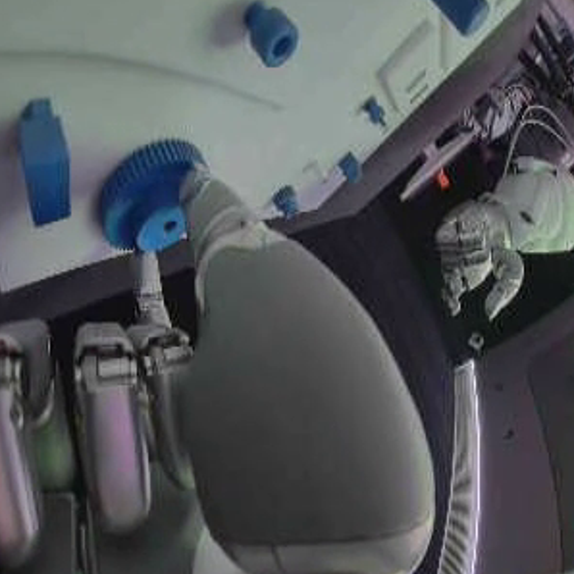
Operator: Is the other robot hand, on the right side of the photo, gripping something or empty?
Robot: It looks empty
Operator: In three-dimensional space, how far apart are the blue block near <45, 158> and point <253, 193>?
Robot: About 17 centimeters.
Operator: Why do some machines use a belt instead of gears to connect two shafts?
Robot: A belt can link shafts that are far apart, and it often runs more quietly than gears.
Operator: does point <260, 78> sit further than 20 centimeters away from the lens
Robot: No.
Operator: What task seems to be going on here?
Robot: A robot seems to be picking up or sorting blue plastic parts on a pale surface.
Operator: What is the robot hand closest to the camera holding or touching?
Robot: A blue gear
